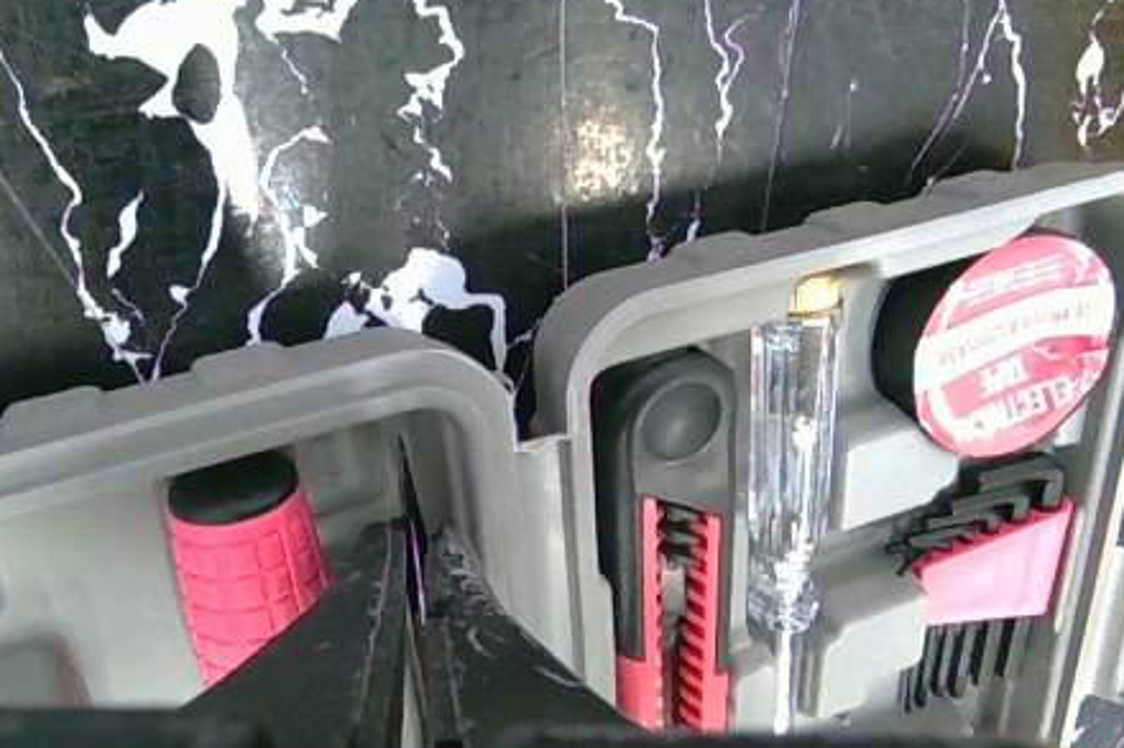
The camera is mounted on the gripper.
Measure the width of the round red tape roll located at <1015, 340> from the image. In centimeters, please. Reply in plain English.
To fit around the round red tape roll located at <1015, 340>, the fingers should spread 4.1 centimeters.
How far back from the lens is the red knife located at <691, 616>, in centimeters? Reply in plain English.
The red knife located at <691, 616> is at a depth of 18.2 centimeters.
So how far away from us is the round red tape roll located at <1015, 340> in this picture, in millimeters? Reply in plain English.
The z-distance from the camera to the round red tape roll located at <1015, 340> is 173 millimeters.
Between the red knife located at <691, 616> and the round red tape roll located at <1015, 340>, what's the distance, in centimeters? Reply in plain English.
As the crow flies, the red knife located at <691, 616> to the round red tape roll located at <1015, 340> is 7.5 centimeters.
